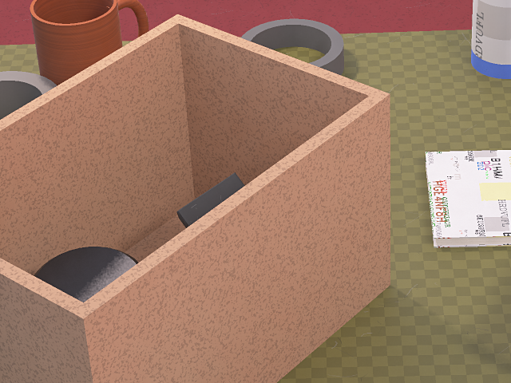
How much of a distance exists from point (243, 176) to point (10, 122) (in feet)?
0.71

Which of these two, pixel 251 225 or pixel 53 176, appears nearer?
pixel 251 225

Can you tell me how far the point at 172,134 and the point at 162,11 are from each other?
1.77 m

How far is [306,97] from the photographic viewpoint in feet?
3.67

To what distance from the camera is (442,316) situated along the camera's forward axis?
1.14m

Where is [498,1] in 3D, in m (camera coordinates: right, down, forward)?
(0.214, -0.167, 1.363)

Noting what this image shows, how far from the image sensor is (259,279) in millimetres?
1028

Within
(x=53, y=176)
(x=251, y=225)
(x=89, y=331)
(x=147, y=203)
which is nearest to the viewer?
(x=89, y=331)

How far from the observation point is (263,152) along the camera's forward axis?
1181mm

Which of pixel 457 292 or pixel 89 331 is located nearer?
pixel 89 331

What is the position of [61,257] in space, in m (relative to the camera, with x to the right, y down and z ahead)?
(-0.138, 0.047, 1.100)

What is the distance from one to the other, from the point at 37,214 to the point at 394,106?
391 millimetres

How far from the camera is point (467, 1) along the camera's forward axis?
2.92m

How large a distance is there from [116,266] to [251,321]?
0.374 feet

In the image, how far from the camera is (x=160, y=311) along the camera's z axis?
37.48 inches

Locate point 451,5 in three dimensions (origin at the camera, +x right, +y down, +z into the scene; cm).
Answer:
(36.8, -34.9, 291.2)

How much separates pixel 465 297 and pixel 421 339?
0.193 feet

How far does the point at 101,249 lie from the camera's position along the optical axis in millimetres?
1104

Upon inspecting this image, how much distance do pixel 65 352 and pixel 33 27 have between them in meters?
0.48

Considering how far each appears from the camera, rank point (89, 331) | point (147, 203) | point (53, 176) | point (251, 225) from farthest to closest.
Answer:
point (147, 203) > point (53, 176) > point (251, 225) > point (89, 331)

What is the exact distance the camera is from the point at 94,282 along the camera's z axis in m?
1.08

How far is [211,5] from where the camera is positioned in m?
2.96
